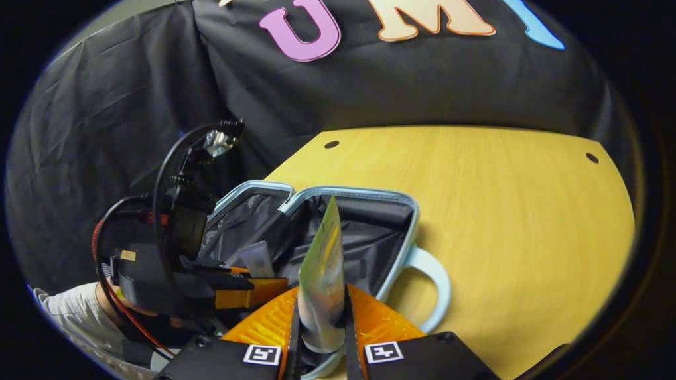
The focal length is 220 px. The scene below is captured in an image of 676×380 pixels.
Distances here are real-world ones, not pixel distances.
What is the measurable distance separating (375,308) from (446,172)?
1.380 feet

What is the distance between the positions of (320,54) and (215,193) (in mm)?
831

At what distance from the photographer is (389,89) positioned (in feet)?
1.92

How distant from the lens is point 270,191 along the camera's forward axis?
1.578 ft

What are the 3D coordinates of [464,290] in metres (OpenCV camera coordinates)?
(0.179, 0.155, 0.227)

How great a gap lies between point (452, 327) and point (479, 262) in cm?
11.8

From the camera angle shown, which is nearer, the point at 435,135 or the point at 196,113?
the point at 435,135

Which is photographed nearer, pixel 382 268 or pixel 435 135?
pixel 382 268

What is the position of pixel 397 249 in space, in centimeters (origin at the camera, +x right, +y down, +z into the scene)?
(8.6, 9.4, 28.3)

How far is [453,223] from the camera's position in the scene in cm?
32.8

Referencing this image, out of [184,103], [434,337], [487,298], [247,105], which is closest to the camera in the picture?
[434,337]

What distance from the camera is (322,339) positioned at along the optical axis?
0.09 meters

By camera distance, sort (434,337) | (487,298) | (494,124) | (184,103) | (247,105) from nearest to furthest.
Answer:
(434,337) < (487,298) < (494,124) < (184,103) < (247,105)

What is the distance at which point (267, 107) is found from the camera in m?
0.79

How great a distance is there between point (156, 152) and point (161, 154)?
0.03 m

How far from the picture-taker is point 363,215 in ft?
1.16

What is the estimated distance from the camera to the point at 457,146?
508mm

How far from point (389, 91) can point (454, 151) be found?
0.29m

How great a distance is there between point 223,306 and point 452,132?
2.343 ft

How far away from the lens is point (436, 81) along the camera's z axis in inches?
19.98

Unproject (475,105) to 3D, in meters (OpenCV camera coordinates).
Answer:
(0.427, -0.296, 0.501)

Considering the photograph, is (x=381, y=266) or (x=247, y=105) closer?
(x=381, y=266)

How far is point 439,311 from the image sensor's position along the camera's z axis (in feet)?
0.67
